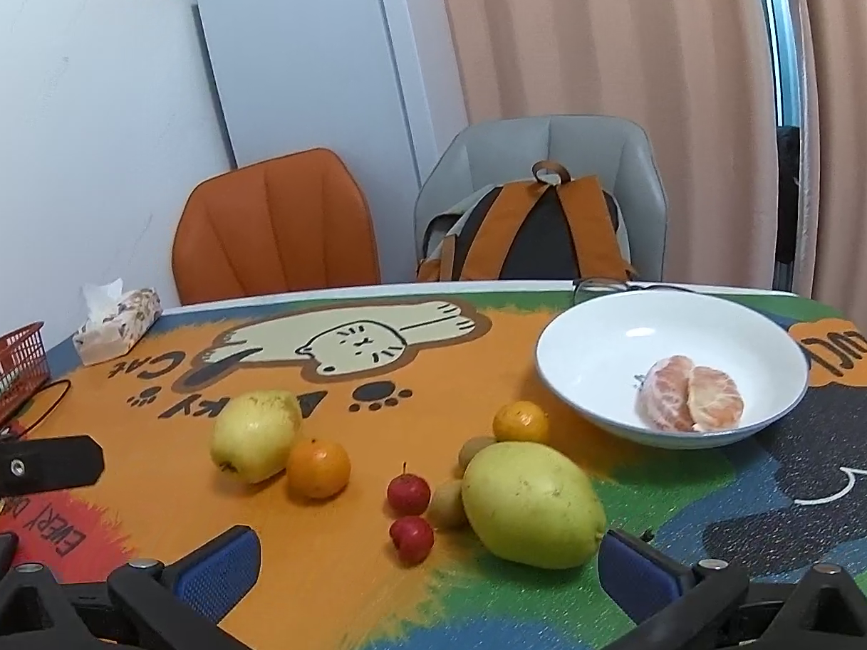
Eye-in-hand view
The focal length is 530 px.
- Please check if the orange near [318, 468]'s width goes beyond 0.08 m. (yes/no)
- No
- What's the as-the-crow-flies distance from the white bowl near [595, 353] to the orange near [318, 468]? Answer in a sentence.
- Measured in 3D, the distance from the white bowl near [595, 353] to the orange near [318, 468] is 0.23 m.
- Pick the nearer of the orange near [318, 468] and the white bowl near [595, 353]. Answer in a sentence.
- The orange near [318, 468] and the white bowl near [595, 353] differ in depth, and the closer of them is the orange.
